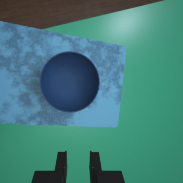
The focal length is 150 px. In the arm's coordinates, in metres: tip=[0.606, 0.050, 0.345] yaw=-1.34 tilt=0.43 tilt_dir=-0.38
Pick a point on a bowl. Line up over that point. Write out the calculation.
Bowl: at (69, 82)
Where the gripper would land: (50, 105)
Gap right in the image: about 0.062 m
Gap up in the image: about 0.063 m
Image right, in the arm's axes = (cos(yaw), sin(yaw)) = (cos(-1.34), sin(-1.34)) = (0.229, -0.973)
Image up, in the arm's axes = (-sin(yaw), cos(yaw)) = (0.973, 0.229)
Move = gap right * image right + gap up * image up = 0.062 * (0.229, -0.973) + 0.063 * (0.973, 0.229) = (0.075, -0.046) m
Target = tip + move = (0.606, 0.050) + (0.075, -0.046) = (0.681, 0.004) m
Distance to move = sqrt(0.075^2 + (-0.046)^2) = 0.088 m
Lined up to begin with (within 0.02 m)? 0.088 >= 0.02, so no
